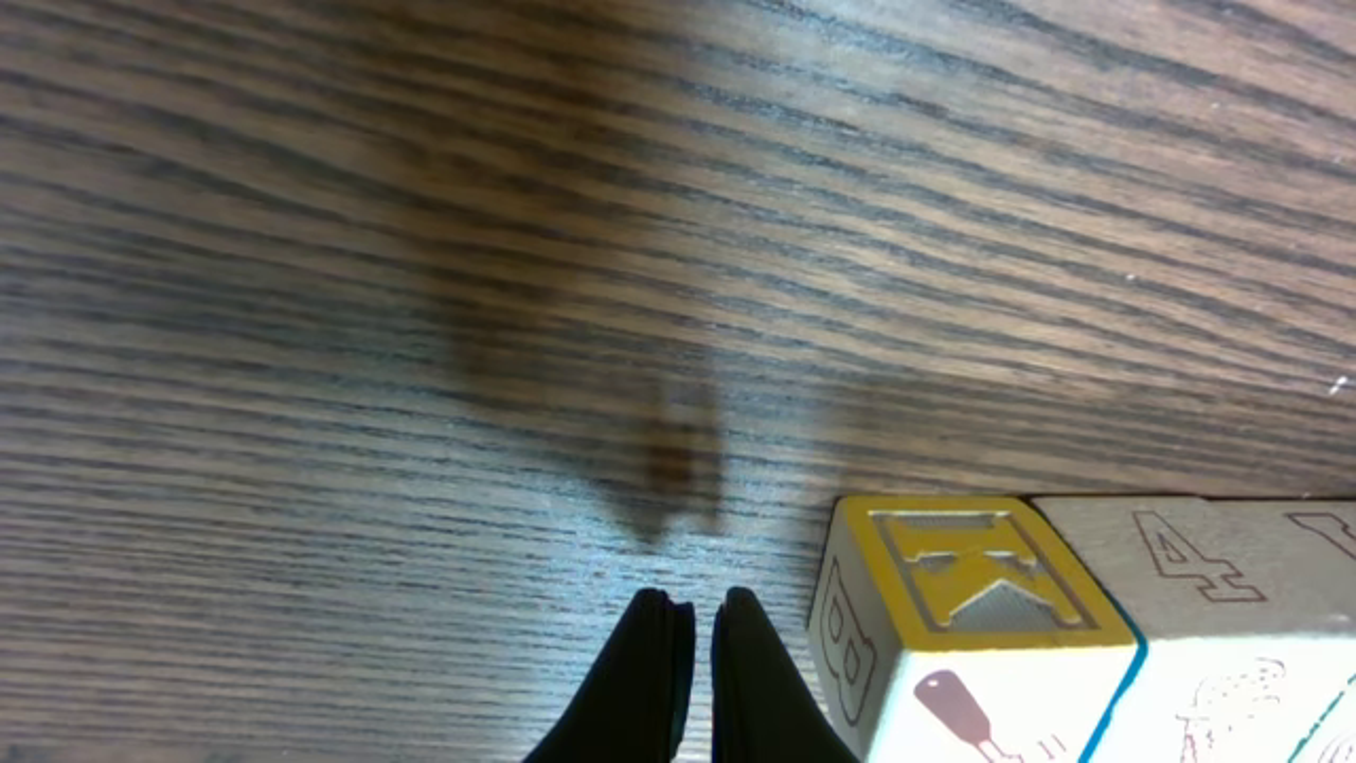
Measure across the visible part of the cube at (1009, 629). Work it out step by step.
Physical size: about 4.4 cm
Edges: (810, 627), (1132, 631)
Size in pixels = sqrt((1132 - 810)^2 + (631 - 627)^2) = 322 px
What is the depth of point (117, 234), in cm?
7.8
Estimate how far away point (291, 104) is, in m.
0.073
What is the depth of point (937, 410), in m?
0.098
